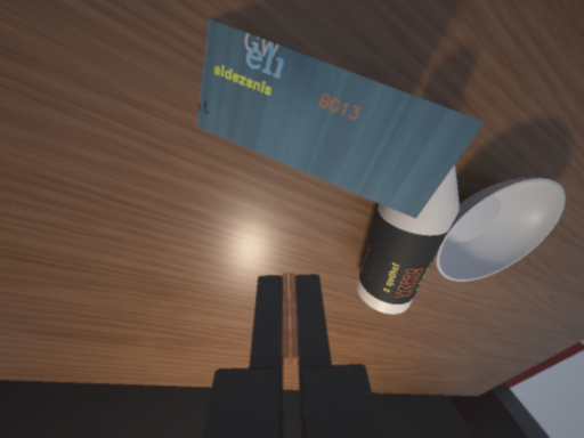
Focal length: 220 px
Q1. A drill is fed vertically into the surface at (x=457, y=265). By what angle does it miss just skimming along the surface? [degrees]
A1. 42

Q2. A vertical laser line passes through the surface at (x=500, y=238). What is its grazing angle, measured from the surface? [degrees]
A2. 51

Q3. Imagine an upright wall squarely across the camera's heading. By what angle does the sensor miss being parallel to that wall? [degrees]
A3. 55

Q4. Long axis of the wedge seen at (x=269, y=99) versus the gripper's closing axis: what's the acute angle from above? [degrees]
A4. 19

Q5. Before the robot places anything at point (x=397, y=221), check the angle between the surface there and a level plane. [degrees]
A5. 60

